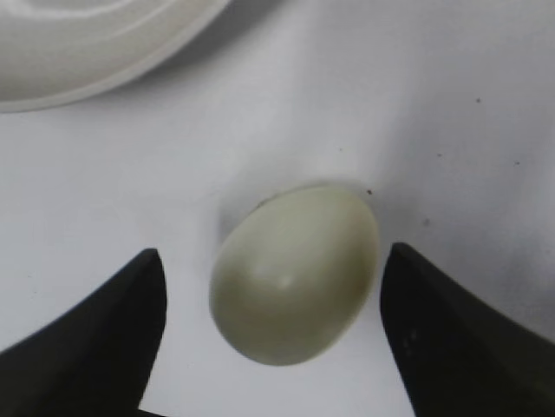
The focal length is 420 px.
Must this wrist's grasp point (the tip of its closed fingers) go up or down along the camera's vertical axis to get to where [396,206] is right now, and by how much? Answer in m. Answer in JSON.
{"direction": "up", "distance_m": 0.021}

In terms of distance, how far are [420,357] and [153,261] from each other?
2.68 inches

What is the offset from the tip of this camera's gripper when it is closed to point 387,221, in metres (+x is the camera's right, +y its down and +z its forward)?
(0.037, -0.016, 0.021)

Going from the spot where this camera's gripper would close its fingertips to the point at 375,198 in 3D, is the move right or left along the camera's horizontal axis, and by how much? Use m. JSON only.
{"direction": "right", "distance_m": 0.033}

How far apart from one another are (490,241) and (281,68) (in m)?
0.087

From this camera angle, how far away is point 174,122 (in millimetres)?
140

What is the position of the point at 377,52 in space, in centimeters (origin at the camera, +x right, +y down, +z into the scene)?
(2.8, -4.0, 12.2)

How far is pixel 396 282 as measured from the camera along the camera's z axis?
10.9 cm

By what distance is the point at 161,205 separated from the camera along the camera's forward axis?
0.504ft

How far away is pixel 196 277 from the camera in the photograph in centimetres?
16.5

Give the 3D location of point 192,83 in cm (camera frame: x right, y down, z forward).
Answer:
(-2.7, -3.4, 13.4)

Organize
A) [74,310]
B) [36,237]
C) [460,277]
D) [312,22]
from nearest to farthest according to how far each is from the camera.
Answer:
[74,310] < [312,22] < [460,277] < [36,237]

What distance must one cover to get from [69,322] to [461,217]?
11.4 centimetres

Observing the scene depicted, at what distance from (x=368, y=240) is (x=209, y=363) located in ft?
0.303

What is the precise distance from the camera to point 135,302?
0.096 meters

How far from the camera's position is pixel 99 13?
13.0cm

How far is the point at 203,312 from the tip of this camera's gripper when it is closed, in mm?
63

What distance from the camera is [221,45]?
12.8 centimetres

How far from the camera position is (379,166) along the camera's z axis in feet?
0.442

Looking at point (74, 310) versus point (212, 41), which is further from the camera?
point (212, 41)

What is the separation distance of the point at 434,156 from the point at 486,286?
0.051 m

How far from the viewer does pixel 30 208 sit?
0.536 feet

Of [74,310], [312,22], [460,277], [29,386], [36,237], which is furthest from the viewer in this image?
[36,237]

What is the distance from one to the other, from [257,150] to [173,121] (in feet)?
0.097

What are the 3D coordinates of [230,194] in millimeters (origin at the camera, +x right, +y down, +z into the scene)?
(-17, 1, 147)

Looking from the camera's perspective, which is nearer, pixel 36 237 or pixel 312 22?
pixel 312 22
